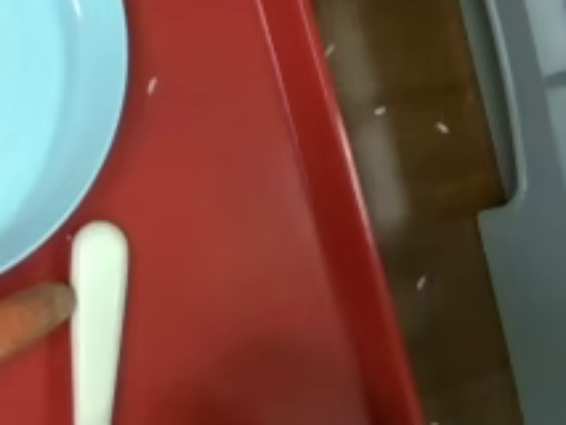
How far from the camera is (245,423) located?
35.0cm

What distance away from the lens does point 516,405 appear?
1.383ft

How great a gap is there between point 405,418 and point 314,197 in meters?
0.103

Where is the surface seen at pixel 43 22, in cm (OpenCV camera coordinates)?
(-8.9, -7.0, 31.5)

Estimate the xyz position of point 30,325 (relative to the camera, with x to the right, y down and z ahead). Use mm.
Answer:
(-89, 40, 295)

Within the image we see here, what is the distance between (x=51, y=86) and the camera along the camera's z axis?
31.6 cm

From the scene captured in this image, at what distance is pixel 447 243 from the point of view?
1.337ft

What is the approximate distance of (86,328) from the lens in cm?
31.3

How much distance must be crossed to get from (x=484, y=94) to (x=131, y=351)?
0.678ft

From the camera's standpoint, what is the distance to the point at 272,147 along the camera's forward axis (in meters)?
0.364

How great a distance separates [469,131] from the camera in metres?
0.417

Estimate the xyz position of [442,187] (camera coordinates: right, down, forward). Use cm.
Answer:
(7.1, -1.1, 40.8)

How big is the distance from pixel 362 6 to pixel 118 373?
0.633 feet

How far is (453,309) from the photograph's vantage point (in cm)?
40.7

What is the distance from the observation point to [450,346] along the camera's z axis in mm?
405
